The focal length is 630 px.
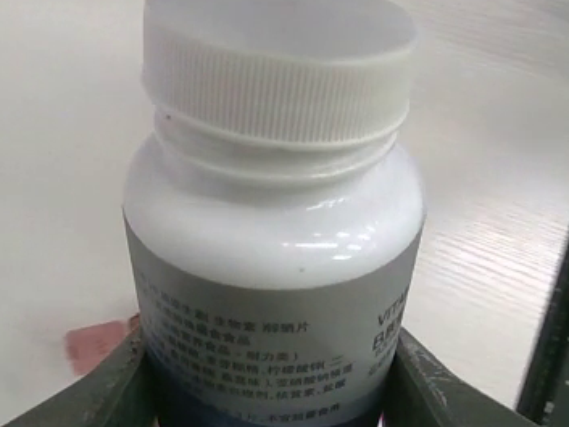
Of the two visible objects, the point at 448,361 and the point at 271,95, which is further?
the point at 448,361

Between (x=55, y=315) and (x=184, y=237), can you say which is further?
(x=55, y=315)

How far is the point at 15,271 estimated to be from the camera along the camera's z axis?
1.415 ft

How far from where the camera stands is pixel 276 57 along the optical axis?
0.264 feet

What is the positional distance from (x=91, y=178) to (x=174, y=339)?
36.1cm

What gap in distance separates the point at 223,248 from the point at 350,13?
0.130ft

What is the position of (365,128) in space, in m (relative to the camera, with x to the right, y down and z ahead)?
(0.011, -0.012, 0.090)

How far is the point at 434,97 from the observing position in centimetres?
45.3

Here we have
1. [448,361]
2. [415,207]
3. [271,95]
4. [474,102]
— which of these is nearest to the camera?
[271,95]

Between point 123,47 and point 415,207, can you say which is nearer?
point 415,207

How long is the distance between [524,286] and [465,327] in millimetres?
50

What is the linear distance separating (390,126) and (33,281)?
0.389m

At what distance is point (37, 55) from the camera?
46.7 centimetres

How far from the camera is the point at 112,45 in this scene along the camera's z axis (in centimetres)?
46.7

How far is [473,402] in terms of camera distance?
0.310ft

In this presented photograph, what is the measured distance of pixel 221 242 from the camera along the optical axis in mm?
92

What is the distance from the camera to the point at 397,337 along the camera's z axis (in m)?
0.125

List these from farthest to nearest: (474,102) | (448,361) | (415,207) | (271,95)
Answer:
(474,102), (448,361), (415,207), (271,95)

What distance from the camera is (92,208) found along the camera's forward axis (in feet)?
1.444

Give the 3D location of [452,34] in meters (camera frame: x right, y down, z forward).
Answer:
(0.121, -0.128, 0.463)

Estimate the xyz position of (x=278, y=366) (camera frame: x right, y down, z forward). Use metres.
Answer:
(-0.001, 0.025, 0.103)

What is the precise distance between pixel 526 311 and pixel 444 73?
0.177 m
